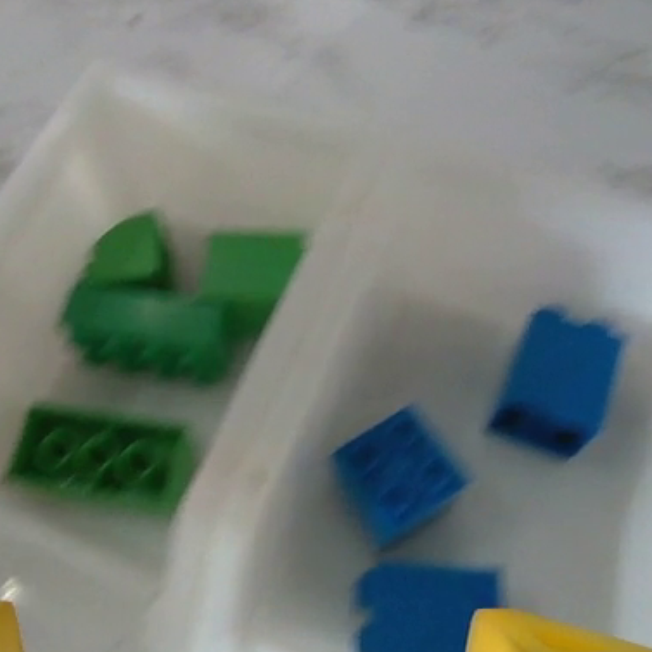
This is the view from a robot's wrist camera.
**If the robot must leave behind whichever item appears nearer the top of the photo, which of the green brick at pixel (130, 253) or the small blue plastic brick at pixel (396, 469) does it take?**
The small blue plastic brick

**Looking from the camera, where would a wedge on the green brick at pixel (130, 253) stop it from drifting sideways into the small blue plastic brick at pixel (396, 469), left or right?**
Right

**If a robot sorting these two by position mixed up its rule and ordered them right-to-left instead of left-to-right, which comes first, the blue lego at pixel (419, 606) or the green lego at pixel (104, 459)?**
The blue lego

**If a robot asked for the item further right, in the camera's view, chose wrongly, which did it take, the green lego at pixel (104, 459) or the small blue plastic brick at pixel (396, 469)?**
The green lego

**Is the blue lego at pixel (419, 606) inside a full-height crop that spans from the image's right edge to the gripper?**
Yes

